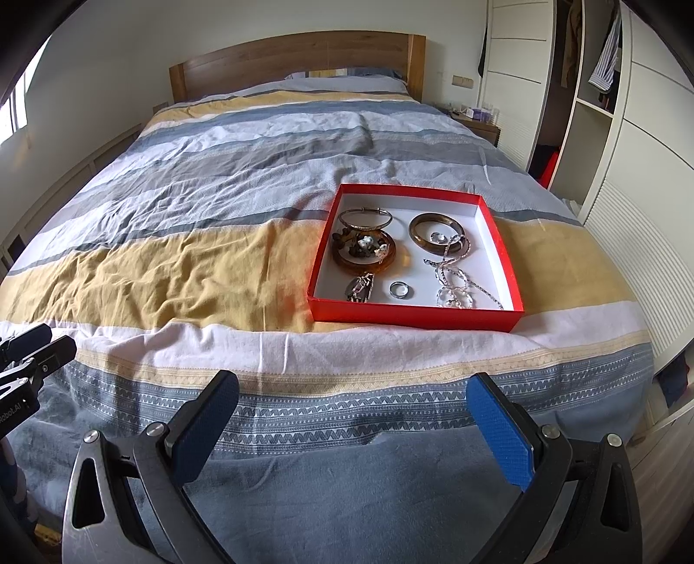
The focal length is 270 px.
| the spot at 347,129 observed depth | 0.640 metres. |
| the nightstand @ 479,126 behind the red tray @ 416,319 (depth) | 1.137 metres. |
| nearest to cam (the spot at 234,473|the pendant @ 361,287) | The spot at 234,473. |
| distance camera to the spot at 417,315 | 0.227 metres. |
